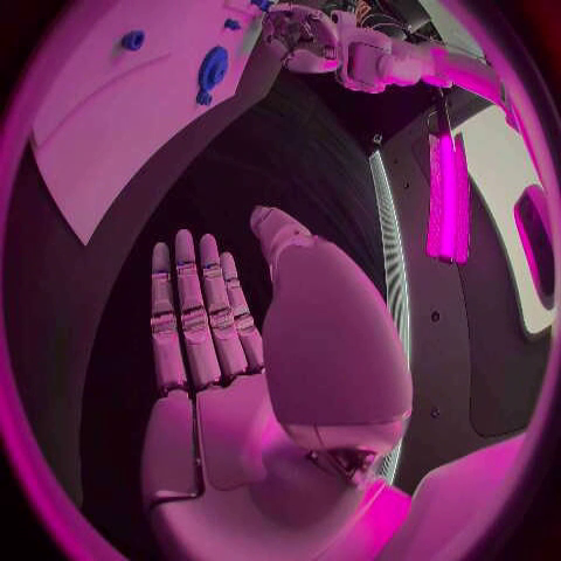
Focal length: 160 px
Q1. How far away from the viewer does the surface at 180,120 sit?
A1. 0.171 m

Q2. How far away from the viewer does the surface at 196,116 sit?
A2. 0.203 m

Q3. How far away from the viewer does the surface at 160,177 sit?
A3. 0.215 m

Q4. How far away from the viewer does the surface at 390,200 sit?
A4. 1.657 m

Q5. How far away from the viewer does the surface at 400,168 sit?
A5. 1.647 m

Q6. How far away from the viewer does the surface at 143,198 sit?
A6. 0.191 m

